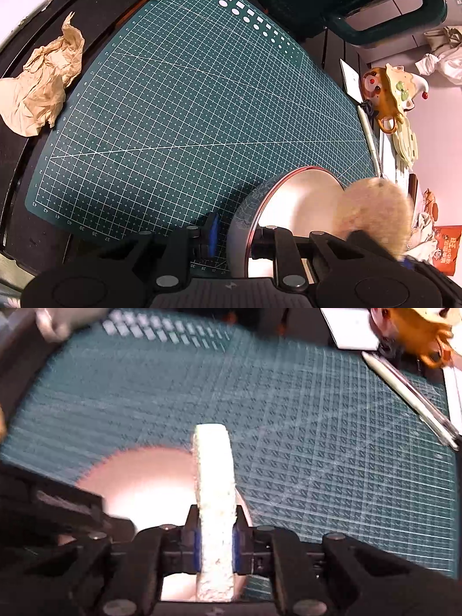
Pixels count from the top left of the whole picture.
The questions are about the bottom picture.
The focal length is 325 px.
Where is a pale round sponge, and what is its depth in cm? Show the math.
Location: (213, 502)
Opposite edges: (199, 513), (236, 512)
Span in the image = sqrt((236 - 199)^2 + (513 - 512)^2) = 37 px
True span: about 1.3 cm
Depth = focal length * true span / span in the image = 325 * 1.3 / 37 = 11.4 cm
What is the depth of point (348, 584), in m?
0.06
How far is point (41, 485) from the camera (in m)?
0.12
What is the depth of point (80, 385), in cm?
29.9
